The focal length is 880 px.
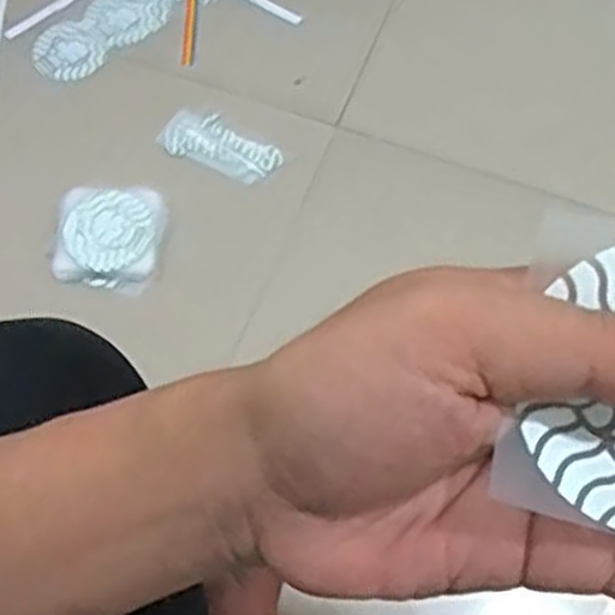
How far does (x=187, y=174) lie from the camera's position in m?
0.715

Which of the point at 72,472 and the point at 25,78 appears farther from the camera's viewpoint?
the point at 25,78

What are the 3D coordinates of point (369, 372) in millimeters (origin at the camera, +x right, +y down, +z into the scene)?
(14, 15, 205)

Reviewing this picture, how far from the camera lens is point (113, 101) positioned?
74.2 cm

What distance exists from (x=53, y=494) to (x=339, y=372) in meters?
0.105

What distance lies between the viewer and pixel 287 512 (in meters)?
0.232

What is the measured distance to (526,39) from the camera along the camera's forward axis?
0.762m

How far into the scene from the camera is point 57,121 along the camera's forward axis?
0.732m

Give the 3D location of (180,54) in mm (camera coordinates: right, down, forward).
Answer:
(-113, -226, 764)

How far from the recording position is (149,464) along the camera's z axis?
0.254 metres

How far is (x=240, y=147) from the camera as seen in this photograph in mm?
724

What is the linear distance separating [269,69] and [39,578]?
0.575 meters

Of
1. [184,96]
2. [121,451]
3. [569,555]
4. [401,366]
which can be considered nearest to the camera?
[401,366]

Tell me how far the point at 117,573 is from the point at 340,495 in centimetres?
8.8

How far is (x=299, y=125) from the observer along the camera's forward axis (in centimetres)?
73.7

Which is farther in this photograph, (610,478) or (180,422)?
(180,422)

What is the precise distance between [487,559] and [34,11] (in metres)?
0.716

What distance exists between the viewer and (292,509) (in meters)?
0.231

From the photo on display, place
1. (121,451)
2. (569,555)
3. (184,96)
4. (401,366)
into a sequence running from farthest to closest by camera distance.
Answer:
(184,96)
(121,451)
(569,555)
(401,366)

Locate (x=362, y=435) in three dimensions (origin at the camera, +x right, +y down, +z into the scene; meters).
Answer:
(0.012, 0.029, 0.205)

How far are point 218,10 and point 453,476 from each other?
64.9cm

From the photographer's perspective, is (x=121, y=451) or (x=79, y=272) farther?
(x=79, y=272)
